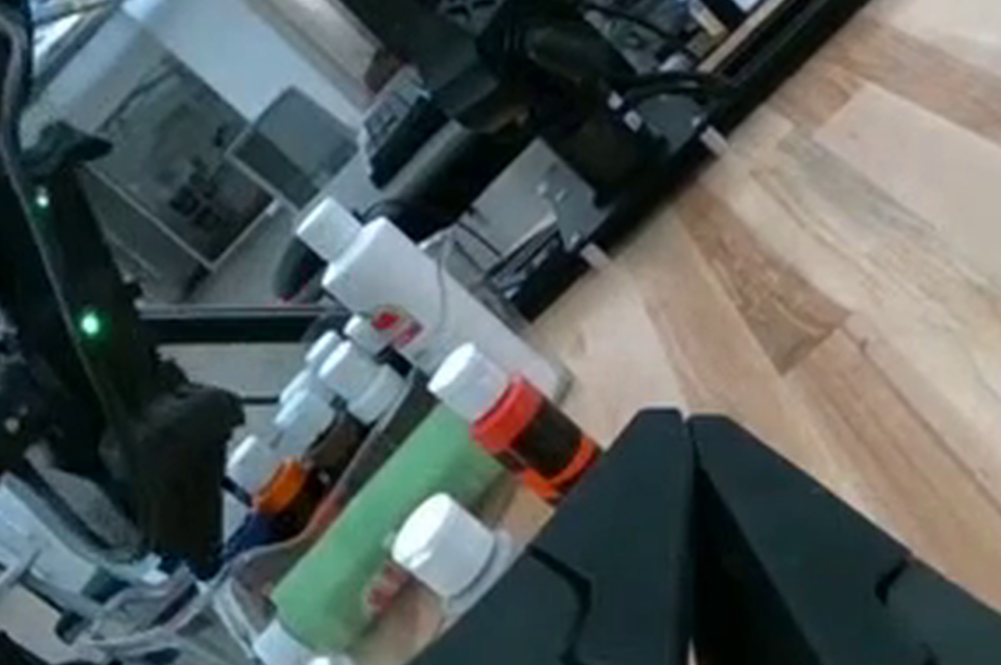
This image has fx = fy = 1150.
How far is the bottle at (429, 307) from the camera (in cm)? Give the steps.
Actual size ≈ 4.8 cm
Opposite edges: (396, 348), (454, 277)
Size in the image = √((454 - 396)² + (348 - 277)²) = 92 px
Distance = focal length × actual size / size in the image = 1150 × 4.8 / 92 = 60.0 cm
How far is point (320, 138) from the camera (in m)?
4.99
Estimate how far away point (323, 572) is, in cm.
59.1
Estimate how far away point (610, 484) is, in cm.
8.7
